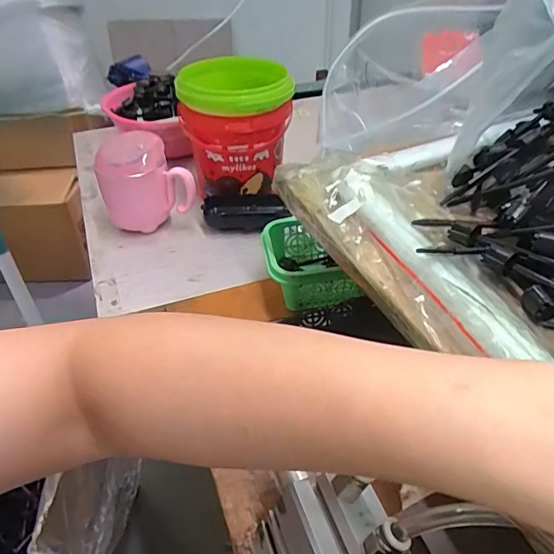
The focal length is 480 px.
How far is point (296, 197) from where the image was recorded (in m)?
0.381

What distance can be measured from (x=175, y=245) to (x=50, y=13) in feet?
4.076

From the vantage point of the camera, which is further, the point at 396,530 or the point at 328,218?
the point at 328,218

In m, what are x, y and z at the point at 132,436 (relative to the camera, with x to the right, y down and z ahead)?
(-0.062, 0.069, 0.207)

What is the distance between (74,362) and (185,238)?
380 millimetres

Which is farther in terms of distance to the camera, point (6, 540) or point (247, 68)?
point (6, 540)

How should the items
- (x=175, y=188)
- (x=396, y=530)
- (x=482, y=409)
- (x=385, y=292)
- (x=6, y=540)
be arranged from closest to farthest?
(x=482, y=409) < (x=396, y=530) < (x=385, y=292) < (x=175, y=188) < (x=6, y=540)

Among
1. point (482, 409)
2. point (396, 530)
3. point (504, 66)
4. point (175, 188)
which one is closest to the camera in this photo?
point (482, 409)

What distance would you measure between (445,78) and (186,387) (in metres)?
0.382

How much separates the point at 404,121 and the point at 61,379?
1.287ft

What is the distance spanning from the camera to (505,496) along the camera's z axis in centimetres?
13.3

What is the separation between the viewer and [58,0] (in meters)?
1.367

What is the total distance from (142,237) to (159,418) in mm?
395

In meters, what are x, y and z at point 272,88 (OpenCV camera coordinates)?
(-0.005, -0.205, 0.519)

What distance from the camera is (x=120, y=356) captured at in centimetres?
20.0

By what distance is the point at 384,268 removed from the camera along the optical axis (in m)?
0.294

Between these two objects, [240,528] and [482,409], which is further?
[240,528]

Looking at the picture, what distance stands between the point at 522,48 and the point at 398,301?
0.182m

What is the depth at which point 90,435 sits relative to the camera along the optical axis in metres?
0.215

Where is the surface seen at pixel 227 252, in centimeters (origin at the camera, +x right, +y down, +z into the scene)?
(-5.7, -2.8, 55.0)

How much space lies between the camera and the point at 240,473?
336 millimetres

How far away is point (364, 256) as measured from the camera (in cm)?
30.7

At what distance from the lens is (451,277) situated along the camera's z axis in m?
0.263
